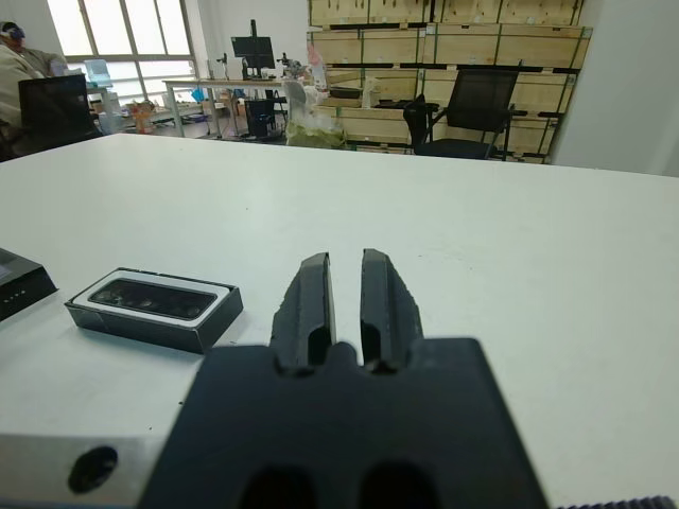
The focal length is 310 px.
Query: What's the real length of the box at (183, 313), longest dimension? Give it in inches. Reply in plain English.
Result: Estimated 4.3 inches.
